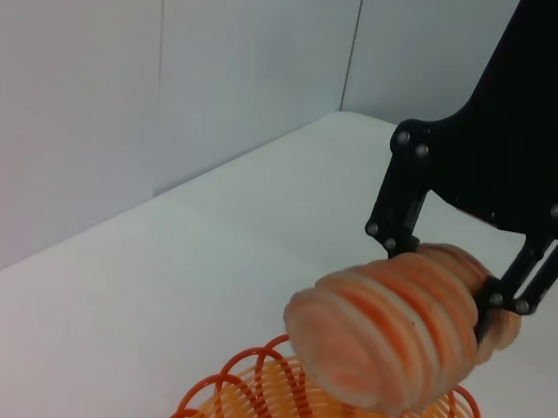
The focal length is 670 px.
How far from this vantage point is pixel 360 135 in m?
0.798

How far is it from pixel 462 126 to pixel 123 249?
1.059ft

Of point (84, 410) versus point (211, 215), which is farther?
point (211, 215)

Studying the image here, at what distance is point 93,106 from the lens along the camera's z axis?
47.9 centimetres

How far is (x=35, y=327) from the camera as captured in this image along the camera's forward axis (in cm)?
41.2

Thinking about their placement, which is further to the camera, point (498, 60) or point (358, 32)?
point (358, 32)

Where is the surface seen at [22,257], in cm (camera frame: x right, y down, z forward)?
(-17.7, 3.3, 47.3)

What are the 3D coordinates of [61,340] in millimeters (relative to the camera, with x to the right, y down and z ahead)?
(-129, 78, 404)

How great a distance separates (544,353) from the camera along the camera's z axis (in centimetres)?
45.3

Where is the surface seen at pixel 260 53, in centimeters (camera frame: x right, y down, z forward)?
(-1.8, -15.0, 65.0)

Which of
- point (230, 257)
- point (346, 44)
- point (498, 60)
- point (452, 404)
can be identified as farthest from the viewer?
point (346, 44)

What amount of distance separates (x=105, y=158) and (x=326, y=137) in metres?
0.327

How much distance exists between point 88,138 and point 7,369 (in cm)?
17.8

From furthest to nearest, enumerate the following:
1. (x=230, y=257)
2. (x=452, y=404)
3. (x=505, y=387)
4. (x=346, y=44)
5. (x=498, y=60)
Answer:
(x=346, y=44) → (x=230, y=257) → (x=505, y=387) → (x=452, y=404) → (x=498, y=60)

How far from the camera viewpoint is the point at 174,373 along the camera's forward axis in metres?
0.390

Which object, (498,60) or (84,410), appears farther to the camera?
(84,410)

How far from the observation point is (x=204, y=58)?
1.885 ft

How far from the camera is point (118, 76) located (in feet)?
1.612

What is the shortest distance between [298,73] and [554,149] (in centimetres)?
52.6

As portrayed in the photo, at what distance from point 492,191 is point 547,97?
0.037 metres

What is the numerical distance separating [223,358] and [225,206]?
0.203 meters

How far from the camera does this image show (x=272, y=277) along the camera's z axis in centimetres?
49.4

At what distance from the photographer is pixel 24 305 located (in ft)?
1.408
